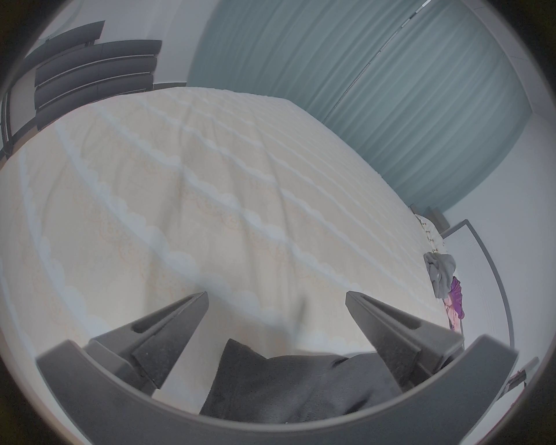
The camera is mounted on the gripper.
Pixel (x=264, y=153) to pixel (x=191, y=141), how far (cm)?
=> 12.2cm
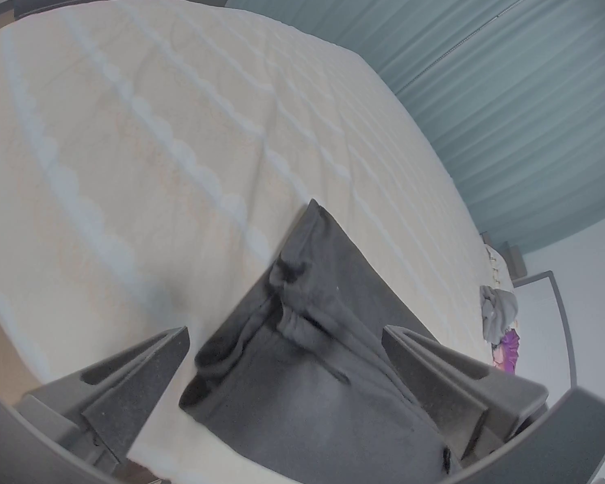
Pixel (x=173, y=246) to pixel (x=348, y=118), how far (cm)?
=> 36.3cm
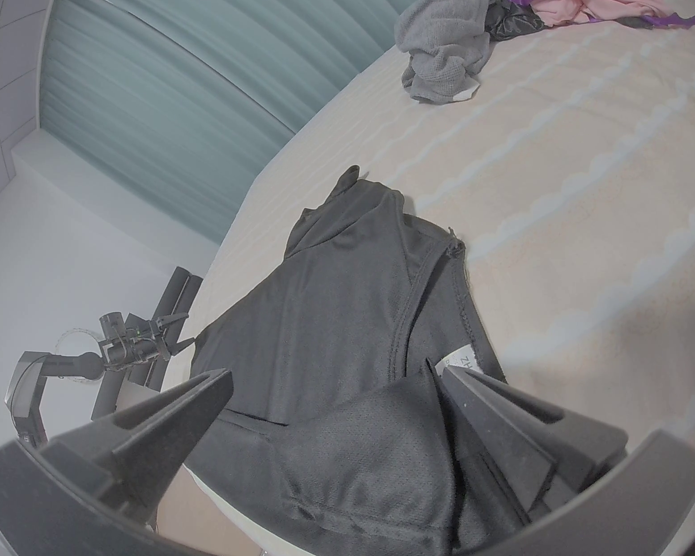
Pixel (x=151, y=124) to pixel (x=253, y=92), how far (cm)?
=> 93.8cm
